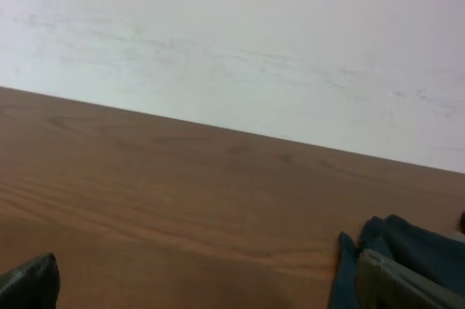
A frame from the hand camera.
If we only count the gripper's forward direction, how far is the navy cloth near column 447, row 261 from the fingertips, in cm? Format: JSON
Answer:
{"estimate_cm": 18.9}
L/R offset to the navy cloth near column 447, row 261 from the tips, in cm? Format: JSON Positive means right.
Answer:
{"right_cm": 26.9}
